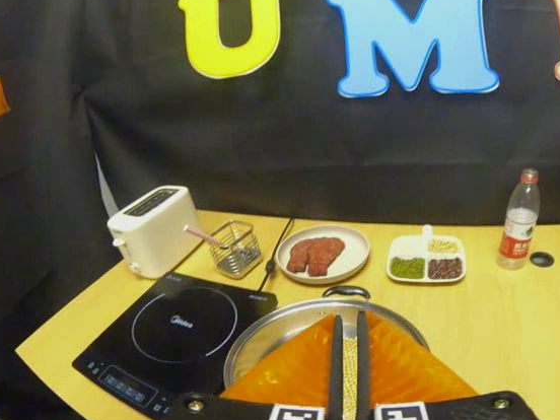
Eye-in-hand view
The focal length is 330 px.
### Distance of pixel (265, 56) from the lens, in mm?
657 millimeters, roughly.

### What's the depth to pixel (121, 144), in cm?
91.6 centimeters from the camera.

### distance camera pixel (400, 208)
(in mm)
It's 723 millimeters away.

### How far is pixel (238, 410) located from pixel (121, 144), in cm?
~101.4 centimeters

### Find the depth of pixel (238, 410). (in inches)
Maybe 2.8 inches.

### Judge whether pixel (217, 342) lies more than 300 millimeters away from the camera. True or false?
true

